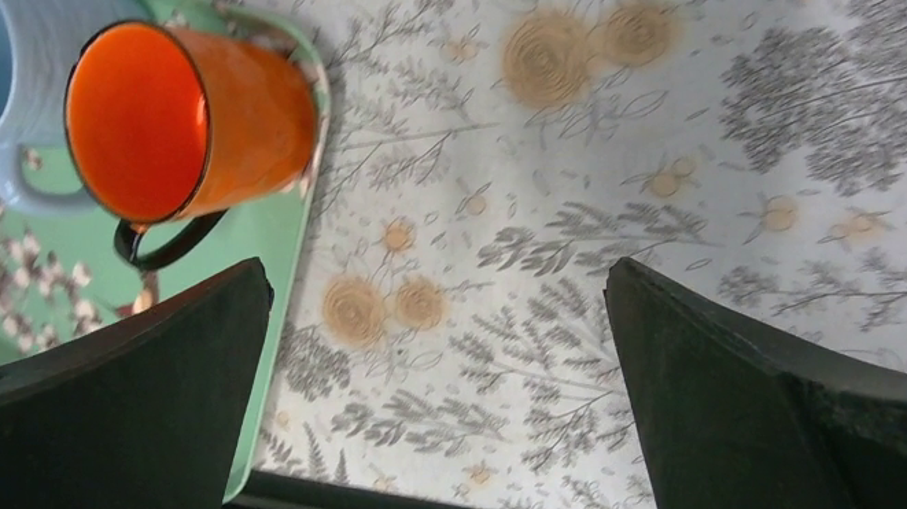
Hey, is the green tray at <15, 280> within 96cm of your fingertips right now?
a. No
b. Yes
b. Yes
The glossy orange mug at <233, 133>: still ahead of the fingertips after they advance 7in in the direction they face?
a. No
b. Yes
a. No
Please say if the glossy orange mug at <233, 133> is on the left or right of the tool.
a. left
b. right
a. left
